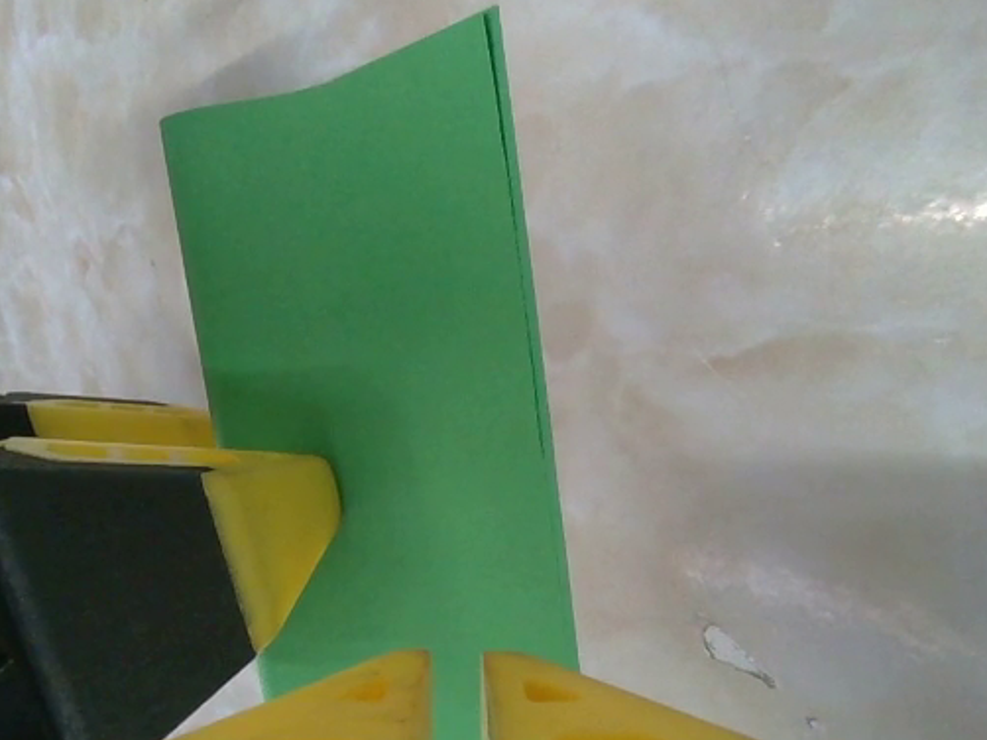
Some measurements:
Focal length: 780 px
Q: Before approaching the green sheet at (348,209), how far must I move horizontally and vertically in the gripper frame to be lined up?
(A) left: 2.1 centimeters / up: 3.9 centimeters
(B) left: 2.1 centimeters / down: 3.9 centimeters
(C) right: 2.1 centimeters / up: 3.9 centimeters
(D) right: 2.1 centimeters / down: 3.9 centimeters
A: (A)
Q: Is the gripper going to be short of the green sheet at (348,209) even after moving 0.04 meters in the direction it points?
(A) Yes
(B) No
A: (A)
